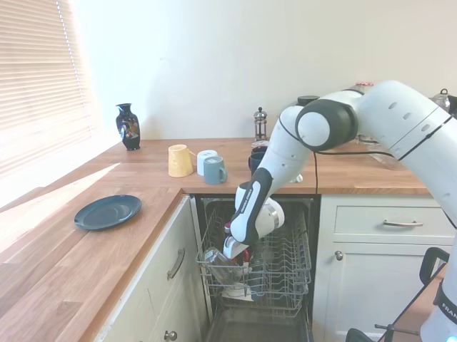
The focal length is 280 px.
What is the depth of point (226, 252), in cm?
94.9
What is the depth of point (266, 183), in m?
0.727
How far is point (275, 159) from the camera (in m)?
0.724
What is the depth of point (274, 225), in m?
0.845
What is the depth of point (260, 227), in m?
0.795
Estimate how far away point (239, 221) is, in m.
0.813
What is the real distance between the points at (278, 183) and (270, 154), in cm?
7.6
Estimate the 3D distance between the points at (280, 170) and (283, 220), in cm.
22.1
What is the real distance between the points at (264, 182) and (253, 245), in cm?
20.2
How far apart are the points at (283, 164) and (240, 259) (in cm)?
46.3
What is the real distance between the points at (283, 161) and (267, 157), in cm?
5.0
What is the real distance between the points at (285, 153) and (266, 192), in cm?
10.9
